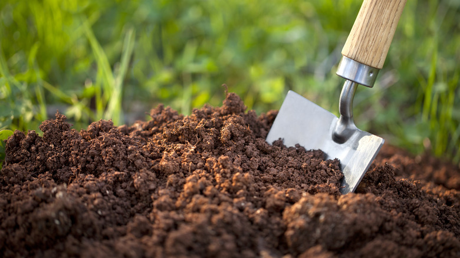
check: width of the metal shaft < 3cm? yep
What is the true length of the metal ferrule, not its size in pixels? 2.9cm
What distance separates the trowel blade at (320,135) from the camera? 33.6cm
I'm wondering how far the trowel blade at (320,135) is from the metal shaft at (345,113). 2.8cm
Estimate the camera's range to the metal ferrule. 30.5cm
